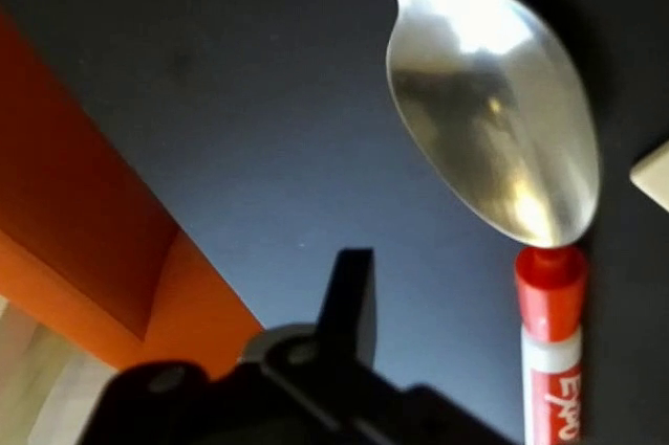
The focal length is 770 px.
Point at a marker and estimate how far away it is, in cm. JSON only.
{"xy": [549, 269], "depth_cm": 19.7}
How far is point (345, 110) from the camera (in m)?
0.19
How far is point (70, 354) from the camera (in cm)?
102.5
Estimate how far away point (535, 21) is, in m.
0.15
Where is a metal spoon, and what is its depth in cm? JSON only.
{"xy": [484, 81], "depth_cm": 16.5}
